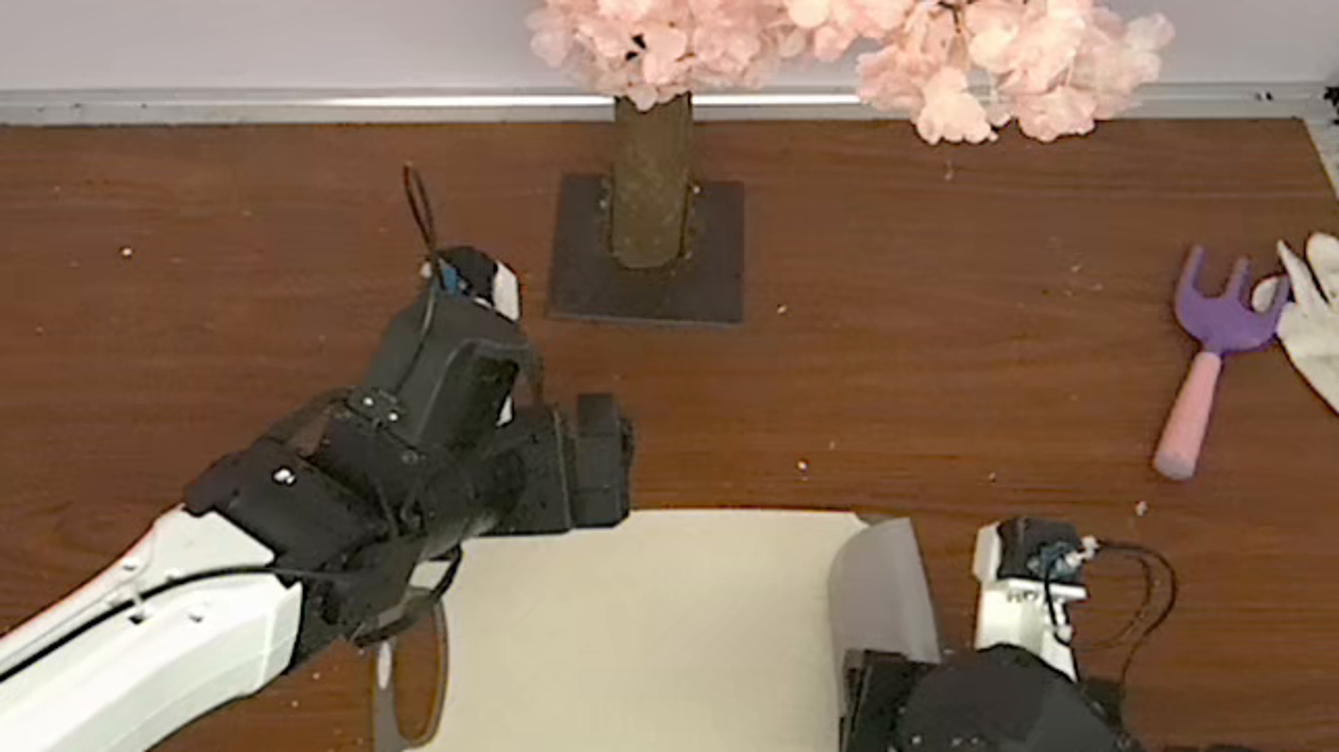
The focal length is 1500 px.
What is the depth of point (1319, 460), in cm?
102.4
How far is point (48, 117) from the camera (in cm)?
127.0
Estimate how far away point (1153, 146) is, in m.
1.208
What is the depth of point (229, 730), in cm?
91.0
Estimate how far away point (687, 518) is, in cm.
99.9
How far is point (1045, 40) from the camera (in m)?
0.739
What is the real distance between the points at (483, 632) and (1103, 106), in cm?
48.6
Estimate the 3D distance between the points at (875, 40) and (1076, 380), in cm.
41.7
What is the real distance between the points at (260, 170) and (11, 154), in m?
0.226
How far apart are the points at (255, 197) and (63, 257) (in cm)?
15.3
